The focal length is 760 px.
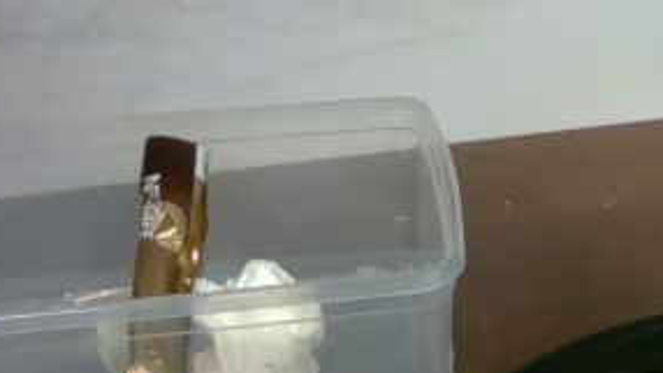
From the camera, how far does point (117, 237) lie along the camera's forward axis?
0.464m

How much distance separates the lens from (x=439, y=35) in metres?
0.603

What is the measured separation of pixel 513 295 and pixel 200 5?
12.49 inches

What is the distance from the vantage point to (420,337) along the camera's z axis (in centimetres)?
26.0

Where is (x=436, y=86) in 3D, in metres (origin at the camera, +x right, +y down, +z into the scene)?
(0.087, -0.081, 0.619)

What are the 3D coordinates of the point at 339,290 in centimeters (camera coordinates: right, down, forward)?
(0.3, 3.5, 25.3)

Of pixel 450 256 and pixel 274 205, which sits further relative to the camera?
pixel 274 205

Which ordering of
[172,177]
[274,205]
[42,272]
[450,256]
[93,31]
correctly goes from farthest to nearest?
[93,31], [42,272], [274,205], [172,177], [450,256]

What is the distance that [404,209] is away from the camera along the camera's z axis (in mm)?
435

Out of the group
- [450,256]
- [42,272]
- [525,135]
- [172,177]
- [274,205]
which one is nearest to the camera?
[450,256]

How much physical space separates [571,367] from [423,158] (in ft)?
0.444

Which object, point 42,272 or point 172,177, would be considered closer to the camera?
point 172,177

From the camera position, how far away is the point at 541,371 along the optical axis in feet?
1.058

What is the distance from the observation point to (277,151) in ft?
1.403

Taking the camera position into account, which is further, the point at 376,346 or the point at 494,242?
the point at 494,242

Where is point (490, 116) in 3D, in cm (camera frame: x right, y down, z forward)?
(13.5, -5.9, 63.2)

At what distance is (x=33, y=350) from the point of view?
0.885ft

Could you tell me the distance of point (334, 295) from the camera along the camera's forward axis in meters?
0.252

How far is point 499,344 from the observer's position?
0.385 metres

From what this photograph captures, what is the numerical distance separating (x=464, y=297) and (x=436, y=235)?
133mm

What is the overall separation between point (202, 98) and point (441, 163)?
1.010 feet

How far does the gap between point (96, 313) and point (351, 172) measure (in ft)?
0.640
